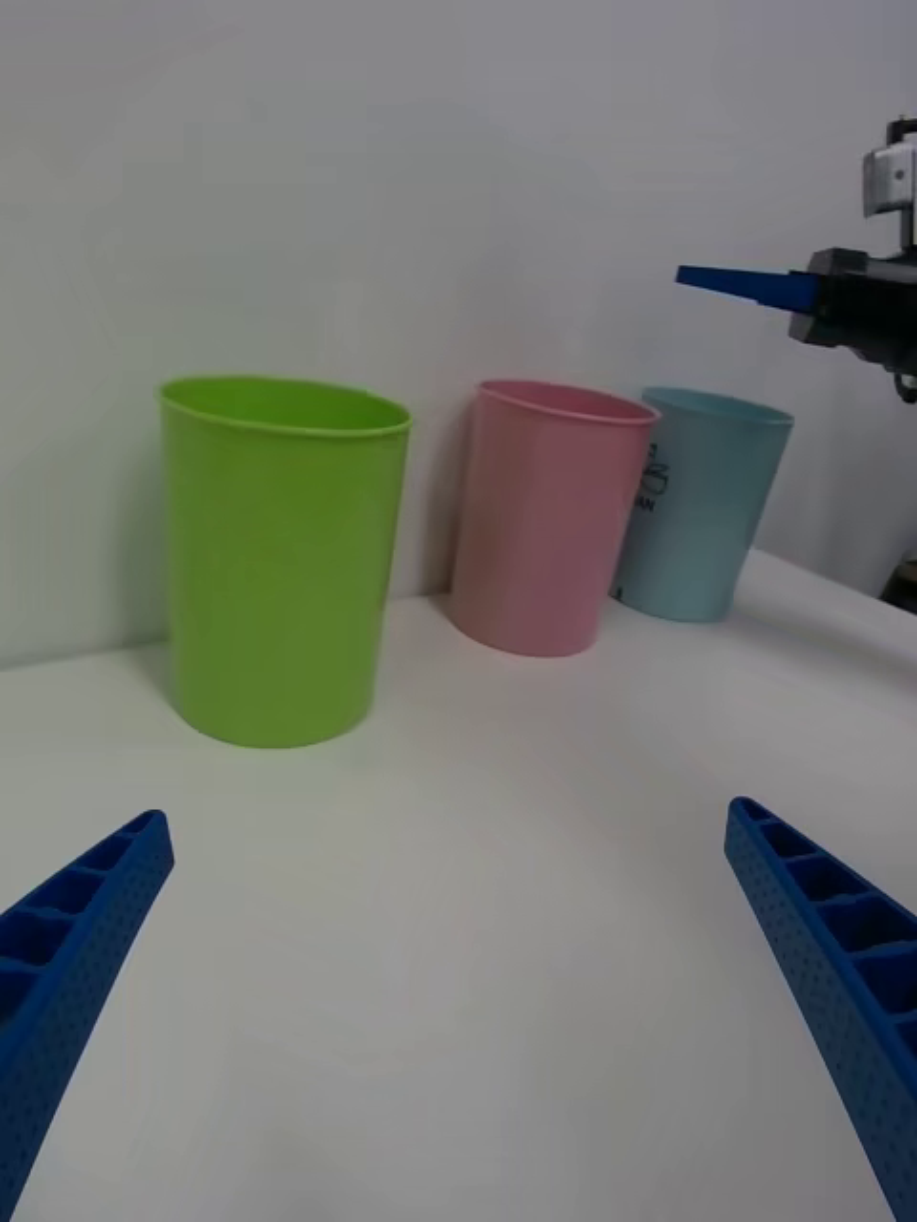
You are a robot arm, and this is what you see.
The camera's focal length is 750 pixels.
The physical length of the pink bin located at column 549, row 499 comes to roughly 0.24 m.
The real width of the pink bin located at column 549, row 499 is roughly 0.14 m.
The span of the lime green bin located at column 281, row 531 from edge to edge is 0.14 m.
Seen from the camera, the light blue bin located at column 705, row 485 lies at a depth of 0.69 m.
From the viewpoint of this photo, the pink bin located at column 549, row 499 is 0.58 m away.
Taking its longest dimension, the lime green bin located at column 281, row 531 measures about 0.25 m.
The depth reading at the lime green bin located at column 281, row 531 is 0.42 m.
